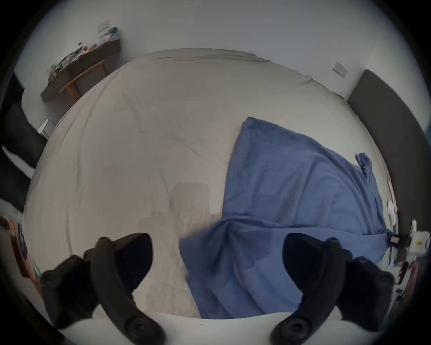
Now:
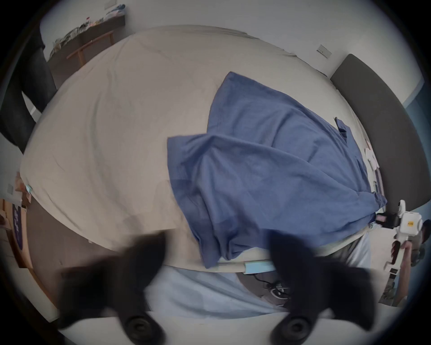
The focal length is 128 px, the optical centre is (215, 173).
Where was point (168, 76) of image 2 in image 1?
[142, 199]
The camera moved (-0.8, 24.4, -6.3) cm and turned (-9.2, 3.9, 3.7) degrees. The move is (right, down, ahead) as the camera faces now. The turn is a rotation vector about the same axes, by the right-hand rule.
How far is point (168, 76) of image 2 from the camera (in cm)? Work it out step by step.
Match in image 1: (142, 199)
Lens distortion: too large to triangulate
Depth by eye ≈ 22.8 cm
